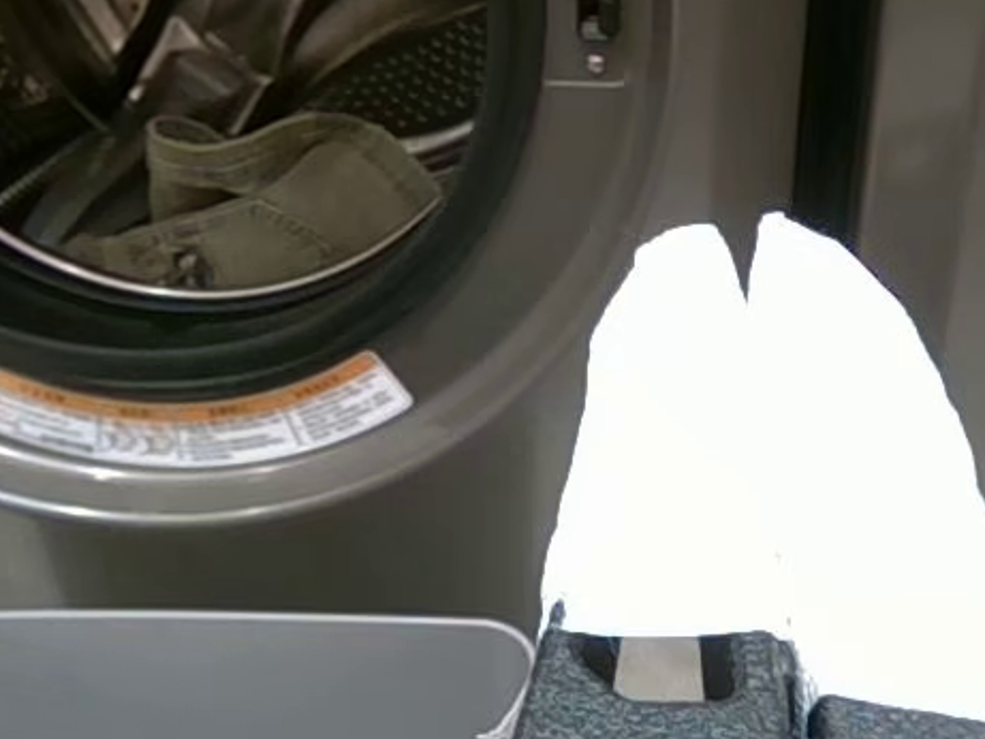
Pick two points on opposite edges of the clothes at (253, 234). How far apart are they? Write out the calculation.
Physical span: about 10.0 cm
Opposite edges: (249, 134), (256, 289)
Span in the image = sqrt((256 - 249)^2 + (289 - 134)^2) = 155 px
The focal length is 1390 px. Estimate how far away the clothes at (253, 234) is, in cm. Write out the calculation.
Distance from the camera = focal length * physical span / span in the image = 1390 * 10.0 / 155 = 89.7 cm
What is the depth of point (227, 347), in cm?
79.7
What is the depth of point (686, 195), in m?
0.69
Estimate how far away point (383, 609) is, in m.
0.82
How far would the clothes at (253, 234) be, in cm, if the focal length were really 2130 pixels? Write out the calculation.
Distance from the camera = focal length * physical span / span in the image = 2130 * 10.0 / 155 = 137.4 cm
